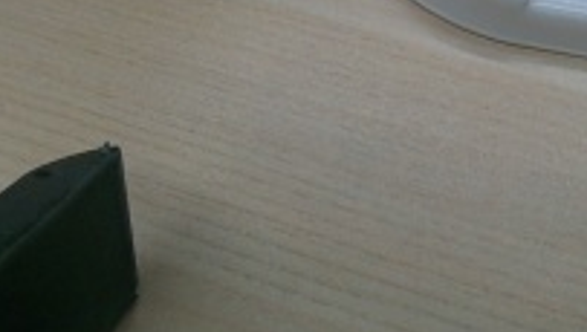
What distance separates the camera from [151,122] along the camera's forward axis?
0.380 feet

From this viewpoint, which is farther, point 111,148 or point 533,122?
point 533,122

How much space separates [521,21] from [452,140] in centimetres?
2.5

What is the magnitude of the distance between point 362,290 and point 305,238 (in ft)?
0.04

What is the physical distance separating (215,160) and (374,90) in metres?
0.03

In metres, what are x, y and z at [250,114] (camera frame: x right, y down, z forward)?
(-0.007, -0.009, 0.114)

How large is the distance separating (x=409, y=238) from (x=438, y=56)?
0.04 m

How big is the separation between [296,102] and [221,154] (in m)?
0.02

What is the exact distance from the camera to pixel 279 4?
0.12 m

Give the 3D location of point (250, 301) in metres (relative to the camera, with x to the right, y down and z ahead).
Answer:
(-0.006, 0.021, 0.101)

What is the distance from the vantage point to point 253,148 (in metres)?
0.11

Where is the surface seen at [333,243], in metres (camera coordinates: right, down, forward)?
(0.007, 0.013, 0.103)

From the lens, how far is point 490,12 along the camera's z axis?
0.11 meters

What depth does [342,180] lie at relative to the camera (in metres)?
0.11

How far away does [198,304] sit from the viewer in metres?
0.10

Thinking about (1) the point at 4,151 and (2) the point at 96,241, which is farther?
(1) the point at 4,151

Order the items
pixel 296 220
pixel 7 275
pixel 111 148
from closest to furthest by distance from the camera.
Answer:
pixel 7 275 → pixel 111 148 → pixel 296 220

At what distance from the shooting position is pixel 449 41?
4.53 inches

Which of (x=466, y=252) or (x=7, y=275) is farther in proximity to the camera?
(x=466, y=252)

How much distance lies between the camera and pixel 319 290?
10.0 centimetres

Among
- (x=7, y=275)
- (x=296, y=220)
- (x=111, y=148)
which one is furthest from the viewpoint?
(x=296, y=220)

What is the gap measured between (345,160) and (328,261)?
0.70 inches

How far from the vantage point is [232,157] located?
111 mm
